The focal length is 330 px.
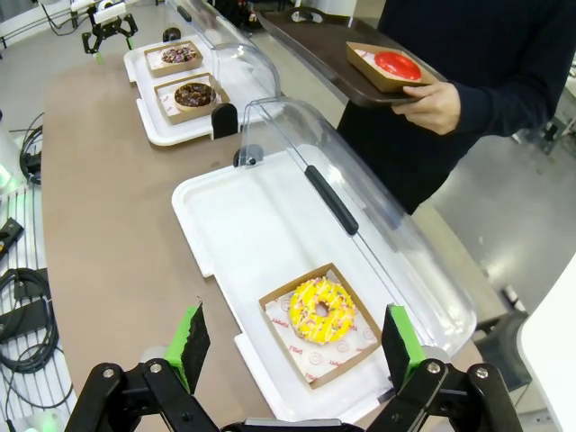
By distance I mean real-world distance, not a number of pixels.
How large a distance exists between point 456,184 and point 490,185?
1.138 feet

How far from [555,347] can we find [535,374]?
9.6 cm

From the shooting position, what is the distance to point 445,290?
0.341 metres

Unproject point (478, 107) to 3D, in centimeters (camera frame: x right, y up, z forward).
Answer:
(27.8, 17.0, 39.8)

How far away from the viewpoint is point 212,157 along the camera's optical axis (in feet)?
2.013

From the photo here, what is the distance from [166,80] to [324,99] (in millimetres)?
1723

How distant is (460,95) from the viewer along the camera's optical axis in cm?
39.4

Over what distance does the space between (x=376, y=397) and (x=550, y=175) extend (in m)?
3.132

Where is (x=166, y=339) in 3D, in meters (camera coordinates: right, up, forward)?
(-0.171, -0.164, 0.420)

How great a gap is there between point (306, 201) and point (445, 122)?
0.273 metres

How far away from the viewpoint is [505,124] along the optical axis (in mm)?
418

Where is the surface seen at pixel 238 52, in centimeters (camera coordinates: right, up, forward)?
(-9.7, 33.5, 57.2)

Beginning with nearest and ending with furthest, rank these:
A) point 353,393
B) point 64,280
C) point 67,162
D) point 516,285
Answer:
point 353,393
point 64,280
point 67,162
point 516,285

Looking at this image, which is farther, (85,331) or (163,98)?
(163,98)

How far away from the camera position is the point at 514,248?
179.1 centimetres

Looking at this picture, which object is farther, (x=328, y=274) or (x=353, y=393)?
(x=328, y=274)

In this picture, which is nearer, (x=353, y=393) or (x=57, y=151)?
(x=353, y=393)

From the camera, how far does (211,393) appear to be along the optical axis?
0.388 meters

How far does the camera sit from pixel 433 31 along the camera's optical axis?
476 millimetres

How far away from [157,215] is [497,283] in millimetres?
1867

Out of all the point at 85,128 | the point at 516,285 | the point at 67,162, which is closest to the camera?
the point at 67,162

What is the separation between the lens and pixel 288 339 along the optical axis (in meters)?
0.433

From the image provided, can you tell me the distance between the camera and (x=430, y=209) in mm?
1813
